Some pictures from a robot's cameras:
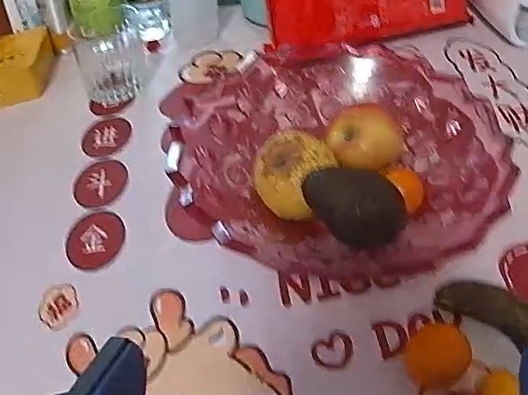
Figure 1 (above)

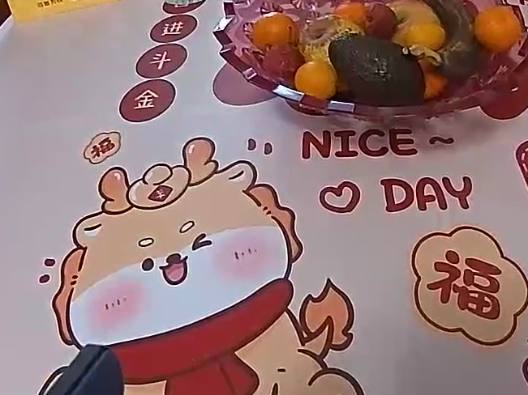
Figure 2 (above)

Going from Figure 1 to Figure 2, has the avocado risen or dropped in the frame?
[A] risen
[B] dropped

A

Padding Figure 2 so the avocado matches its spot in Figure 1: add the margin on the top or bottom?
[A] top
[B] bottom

A

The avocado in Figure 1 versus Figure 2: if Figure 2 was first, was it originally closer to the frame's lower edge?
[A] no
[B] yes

A

